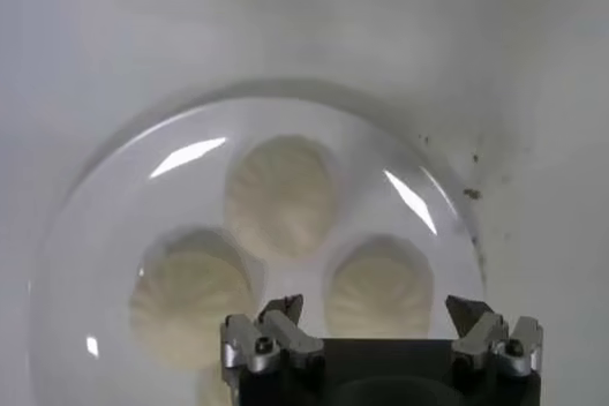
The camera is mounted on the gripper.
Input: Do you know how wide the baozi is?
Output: 8.1 centimetres
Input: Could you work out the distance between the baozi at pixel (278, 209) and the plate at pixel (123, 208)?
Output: 10.5 centimetres
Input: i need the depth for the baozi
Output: 27.9 centimetres
